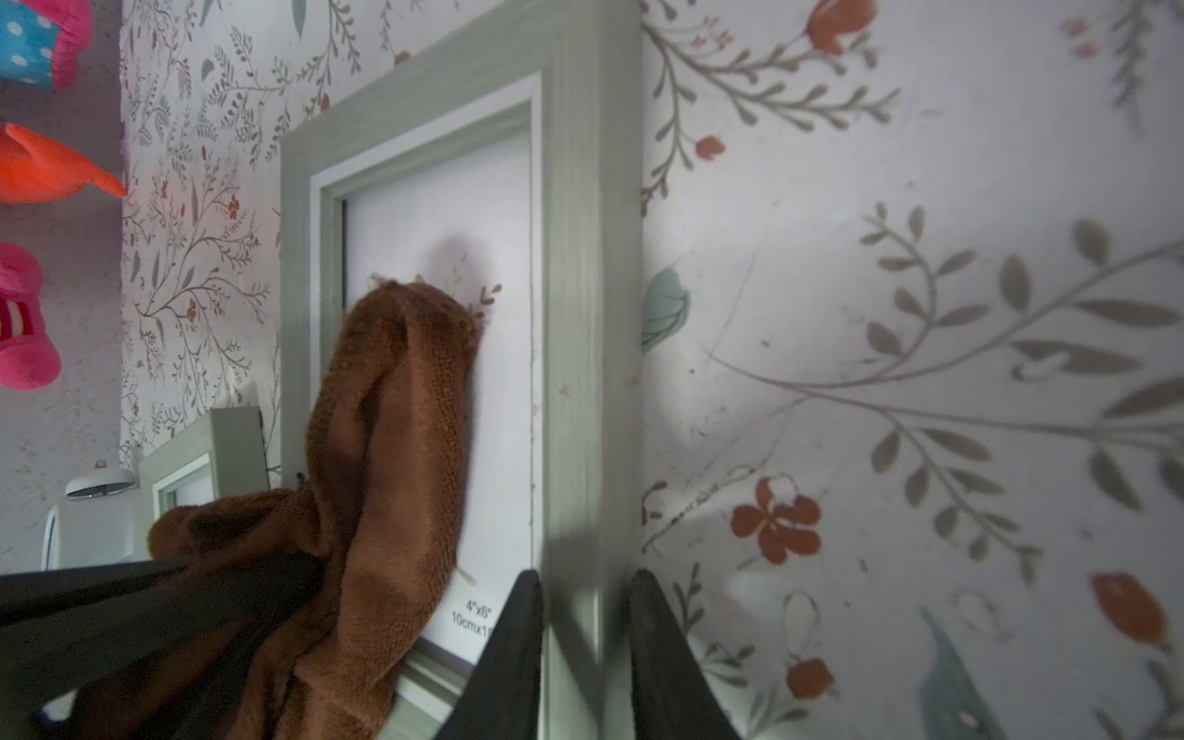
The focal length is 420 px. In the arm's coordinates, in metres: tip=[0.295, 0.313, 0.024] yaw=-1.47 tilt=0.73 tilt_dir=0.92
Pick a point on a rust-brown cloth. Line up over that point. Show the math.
Rust-brown cloth: at (372, 515)
Spot straight below the gripper: (588, 600)
Offset right in the image: about -0.075 m
Offset up in the image: about 0.007 m
Image right, in the arm's axes = (cos(yaw), sin(yaw)) = (cos(-1.47), sin(-1.47)) = (0.101, -0.995)
Image up, in the arm's axes = (-sin(yaw), cos(yaw)) = (0.995, 0.101)
Move = offset right * image right + offset up * image up = -0.075 * (0.101, -0.995) + 0.007 * (0.995, 0.101) = (-0.001, 0.075) m
New position = tip + move = (0.295, 0.313) + (-0.001, 0.075) = (0.294, 0.388) m
Distance to move = sqrt((-0.001)^2 + 0.075^2) = 0.075 m
Lined up before the move (within 0.02 m)? 0.075 >= 0.02, so no
